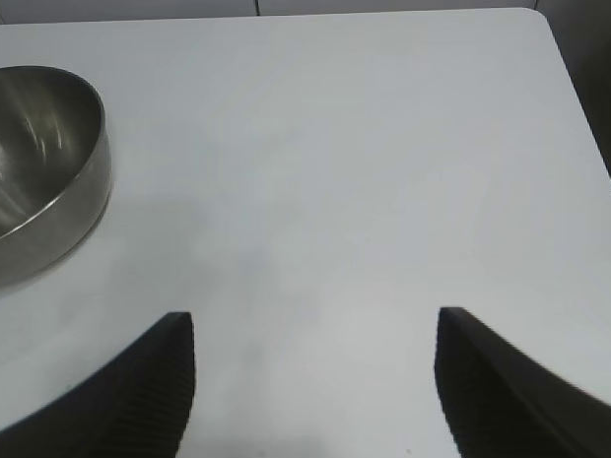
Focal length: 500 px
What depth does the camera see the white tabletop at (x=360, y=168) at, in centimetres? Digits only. 45.8
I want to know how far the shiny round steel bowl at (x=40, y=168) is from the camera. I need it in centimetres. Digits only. 46.0
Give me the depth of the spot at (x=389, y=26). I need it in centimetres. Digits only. 61.3
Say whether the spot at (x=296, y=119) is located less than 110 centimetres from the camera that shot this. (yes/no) Yes.
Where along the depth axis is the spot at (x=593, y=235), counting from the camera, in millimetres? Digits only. 402
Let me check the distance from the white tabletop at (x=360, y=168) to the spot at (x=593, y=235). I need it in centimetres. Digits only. 19.5
